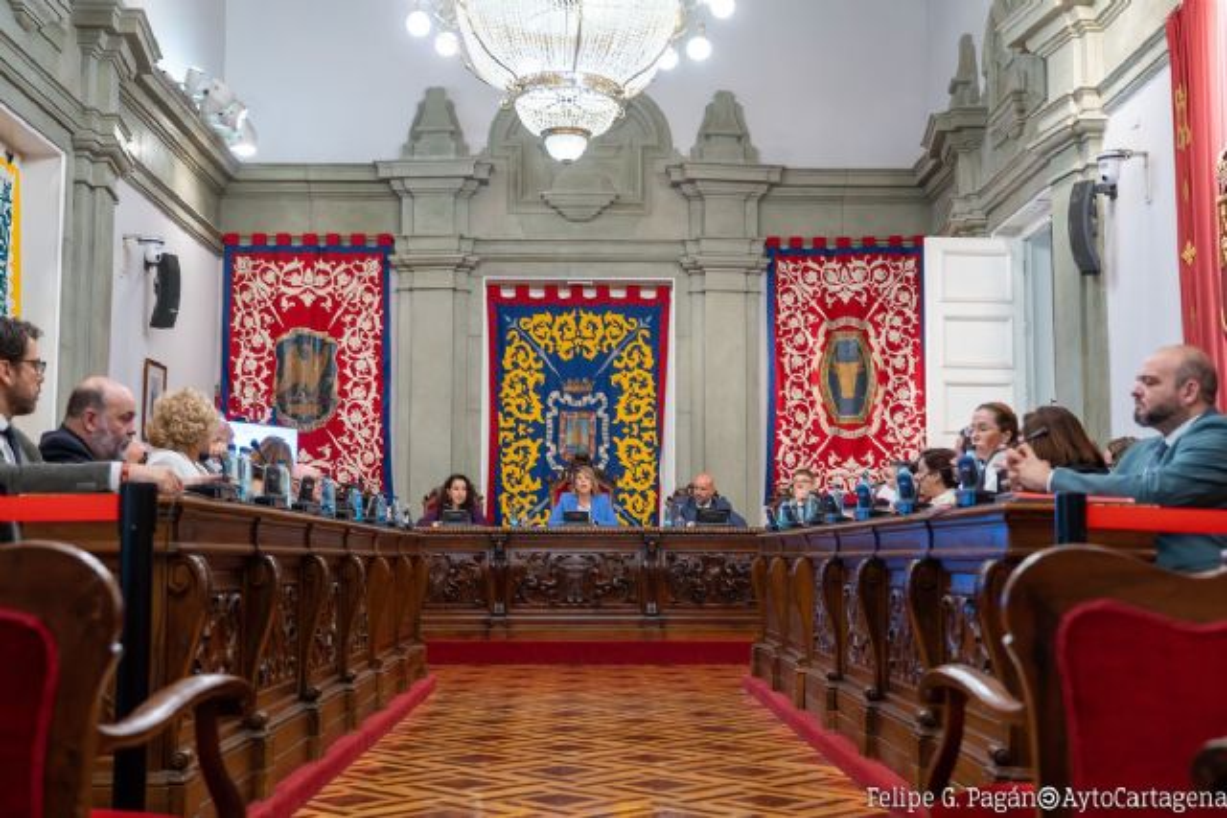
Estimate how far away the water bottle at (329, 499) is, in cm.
535.9
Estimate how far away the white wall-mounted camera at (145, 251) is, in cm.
929.7
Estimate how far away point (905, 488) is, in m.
4.465
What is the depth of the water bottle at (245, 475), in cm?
424.2
